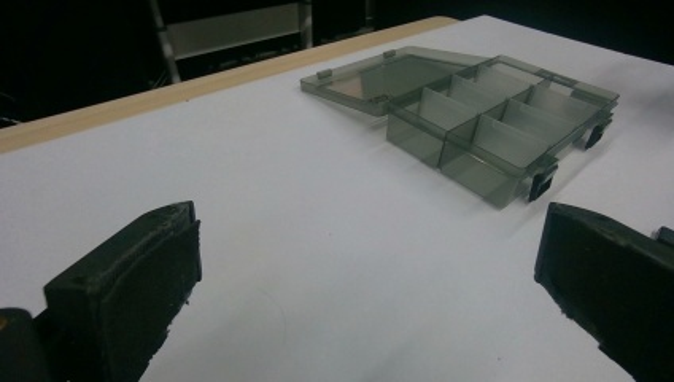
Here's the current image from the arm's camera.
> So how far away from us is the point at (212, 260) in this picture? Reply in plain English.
The scene depth at the point at (212, 260) is 9.1 in.
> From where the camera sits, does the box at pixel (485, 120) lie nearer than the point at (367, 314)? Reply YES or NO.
NO
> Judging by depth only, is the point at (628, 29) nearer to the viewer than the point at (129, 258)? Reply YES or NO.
NO
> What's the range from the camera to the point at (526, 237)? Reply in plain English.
The camera sees the point at (526, 237) at a depth of 9.9 in.
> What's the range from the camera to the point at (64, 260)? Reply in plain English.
From where the picture was taken, the point at (64, 260) is about 8.9 in away.
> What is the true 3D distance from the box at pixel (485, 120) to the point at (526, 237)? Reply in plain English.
Taking depth into account, the box at pixel (485, 120) and the point at (526, 237) are 4.2 in apart.
